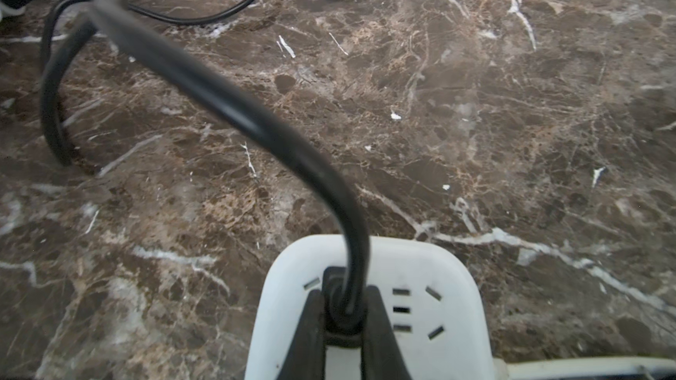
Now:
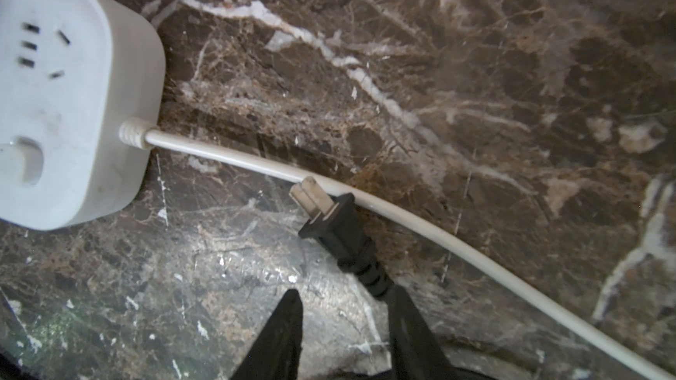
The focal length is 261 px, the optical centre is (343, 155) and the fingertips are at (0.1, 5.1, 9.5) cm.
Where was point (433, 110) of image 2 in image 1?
[666, 290]
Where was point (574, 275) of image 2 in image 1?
out of view
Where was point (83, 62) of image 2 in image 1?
[458, 314]
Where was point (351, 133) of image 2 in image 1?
[620, 327]
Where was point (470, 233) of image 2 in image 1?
out of view
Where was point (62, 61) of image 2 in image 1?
[439, 316]
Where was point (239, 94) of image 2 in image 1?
[511, 311]
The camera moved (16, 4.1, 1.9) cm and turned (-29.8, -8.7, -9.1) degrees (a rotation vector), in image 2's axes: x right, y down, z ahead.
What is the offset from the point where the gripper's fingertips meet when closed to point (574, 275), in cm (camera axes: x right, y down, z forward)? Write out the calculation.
Same point in image 1: out of view, so can't triangulate
Depth ≈ 11.1 cm
Right of the camera ≈ 9.8 cm
Down from the camera ≈ 4.8 cm
Offset = (right, down, depth) − fingertips = (9.8, 4.8, 11.1) − (0.1, 5.1, 9.5) = (9.7, -0.3, 1.6) cm
Is that point where the fingertips would close? no
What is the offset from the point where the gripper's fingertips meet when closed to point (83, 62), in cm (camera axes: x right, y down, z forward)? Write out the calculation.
Same point in image 1: (458, 314)
Lens distortion: small
Without the rotation = (458, 314) rotated by (29.8, 8.7, 9.1) degrees = (470, 184)
Disparity in x = 470 − 83 = 387 px
Pixels from centre = 470 − 343 = 127 px
Depth = (focal length × move right − pixels from centre × move ahead) ÷ disparity = (261 × 16 − 127 × 1.9) ÷ 387 = (4176 − 241.3) ÷ 387 = 3934.7 ÷ 387 = 10.2 cm
Right of the camera ≈ -10.2 cm
Down from the camera ≈ -3.4 cm
Offset = (right, down, depth) − fingertips = (-10.2, -3.4, 10.2) − (0.1, 5.1, 9.5) = (-10.3, -8.5, 0.7) cm
Is that point where the fingertips would close? no
